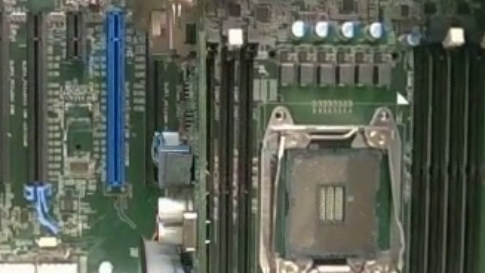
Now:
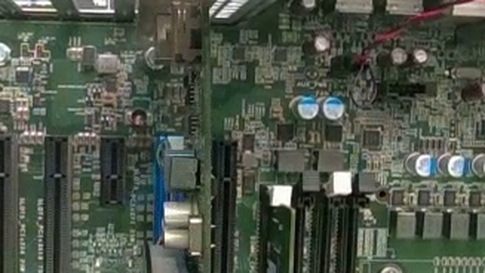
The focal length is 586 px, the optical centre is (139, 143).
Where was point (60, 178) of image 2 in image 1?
[37, 41]
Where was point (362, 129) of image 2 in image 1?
[256, 7]
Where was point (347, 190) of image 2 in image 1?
[239, 41]
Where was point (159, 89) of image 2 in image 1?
out of view
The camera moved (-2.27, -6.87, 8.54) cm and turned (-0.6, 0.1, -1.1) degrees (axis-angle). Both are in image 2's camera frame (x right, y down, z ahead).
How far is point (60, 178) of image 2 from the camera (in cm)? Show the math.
Match in image 1: (37, 41)
Lens distortion: small
Without the rotation = (37, 41) rotated by (0.6, -0.1, 1.1) degrees = (38, 33)
Disparity in y = 33 - 178 = -145 px
Pixels from centre = 33 - 143 = -110 px
Depth = (focal length · move down - pixels from centre · move ahead) / disparity = (586 · (-6.87) - (-110) · 8.54) / (-145) = (-4025.82 - (-939.4)) / (-145) = -3086.42 / (-145) = 21.3 cm
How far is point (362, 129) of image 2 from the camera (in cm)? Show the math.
Match in image 1: (256, 7)
Lens distortion: small
Without the rotation = (256, 7) rotated by (0.6, -0.1, 1.1) degrees = (258, 3)
Disparity in y = 3 - 129 = -126 px
Pixels from centre = 3 - 143 = -140 px
Depth = (focal length · move down - pixels from centre · move ahead) / disparity = (586 · (-6.87) - (-140) · 8.54) / (-126) = (-4025.82 - (-1195.6)) / (-126) = -2830.22 / (-126) = 22.5 cm
